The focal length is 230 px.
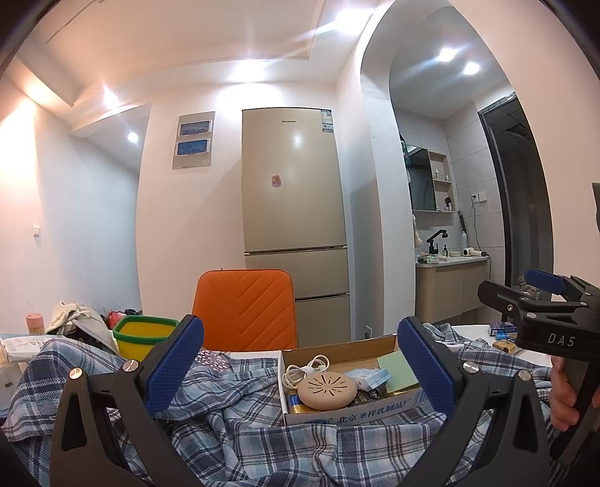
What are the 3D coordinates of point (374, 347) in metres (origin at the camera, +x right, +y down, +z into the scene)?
(0.151, 0.194, 0.412)

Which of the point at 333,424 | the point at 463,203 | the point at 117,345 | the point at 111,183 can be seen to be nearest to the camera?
the point at 333,424

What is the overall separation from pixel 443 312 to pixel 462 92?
6.448 feet

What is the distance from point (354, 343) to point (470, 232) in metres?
2.065

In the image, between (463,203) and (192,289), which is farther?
(463,203)

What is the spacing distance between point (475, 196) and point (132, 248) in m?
4.285

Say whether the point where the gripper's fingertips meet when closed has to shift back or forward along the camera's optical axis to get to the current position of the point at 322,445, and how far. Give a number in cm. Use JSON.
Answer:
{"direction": "forward", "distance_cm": 5.2}

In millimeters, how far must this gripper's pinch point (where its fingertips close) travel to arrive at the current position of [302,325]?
1059

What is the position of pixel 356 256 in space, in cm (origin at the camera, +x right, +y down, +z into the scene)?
(42.6, 4.7, 168.2)

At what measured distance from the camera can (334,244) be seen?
116.3 cm

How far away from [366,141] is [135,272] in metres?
3.375

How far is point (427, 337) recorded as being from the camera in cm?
8.6

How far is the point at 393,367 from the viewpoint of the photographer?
0.307 metres

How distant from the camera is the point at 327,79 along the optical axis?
1619 mm

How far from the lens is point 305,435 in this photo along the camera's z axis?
196mm

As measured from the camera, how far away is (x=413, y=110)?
181.9 centimetres

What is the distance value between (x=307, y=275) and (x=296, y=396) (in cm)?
86.6

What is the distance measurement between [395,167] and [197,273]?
5.001 feet

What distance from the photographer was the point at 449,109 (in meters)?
1.659

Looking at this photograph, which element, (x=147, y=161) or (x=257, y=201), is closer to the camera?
(x=257, y=201)

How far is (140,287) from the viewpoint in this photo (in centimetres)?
146.4

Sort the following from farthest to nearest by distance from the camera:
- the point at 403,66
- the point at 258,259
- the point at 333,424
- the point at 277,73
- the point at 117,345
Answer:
1. the point at 277,73
2. the point at 403,66
3. the point at 258,259
4. the point at 117,345
5. the point at 333,424

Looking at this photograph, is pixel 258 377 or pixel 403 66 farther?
pixel 403 66

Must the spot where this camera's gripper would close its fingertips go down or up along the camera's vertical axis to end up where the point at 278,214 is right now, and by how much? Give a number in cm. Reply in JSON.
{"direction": "up", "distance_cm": 20.8}

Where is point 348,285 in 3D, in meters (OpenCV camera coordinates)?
(0.257, 0.186, 1.175)

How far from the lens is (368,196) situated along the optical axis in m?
1.421

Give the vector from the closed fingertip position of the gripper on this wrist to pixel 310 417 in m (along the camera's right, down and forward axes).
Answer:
(0.014, 0.161, 0.087)
